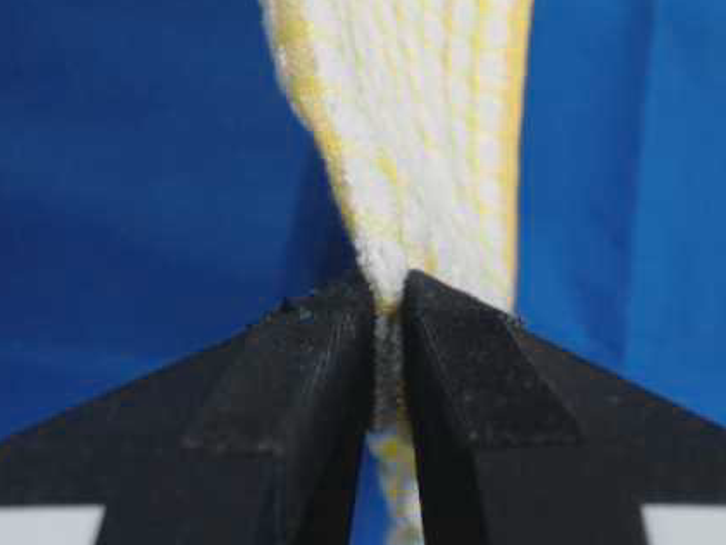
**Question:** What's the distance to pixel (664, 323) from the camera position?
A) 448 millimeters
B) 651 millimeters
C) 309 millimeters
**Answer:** C) 309 millimeters

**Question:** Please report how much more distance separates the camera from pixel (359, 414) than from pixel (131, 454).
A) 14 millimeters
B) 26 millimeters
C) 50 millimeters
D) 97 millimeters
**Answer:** C) 50 millimeters

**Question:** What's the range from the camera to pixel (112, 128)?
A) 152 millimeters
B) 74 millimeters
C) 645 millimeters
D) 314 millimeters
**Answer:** D) 314 millimeters

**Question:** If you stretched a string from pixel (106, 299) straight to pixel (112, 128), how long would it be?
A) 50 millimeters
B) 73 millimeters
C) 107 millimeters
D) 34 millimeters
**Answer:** A) 50 millimeters

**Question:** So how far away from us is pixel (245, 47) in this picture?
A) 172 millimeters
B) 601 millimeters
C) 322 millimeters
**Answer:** C) 322 millimeters

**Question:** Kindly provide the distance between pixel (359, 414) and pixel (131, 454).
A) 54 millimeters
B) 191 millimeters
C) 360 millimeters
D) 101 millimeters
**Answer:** A) 54 millimeters

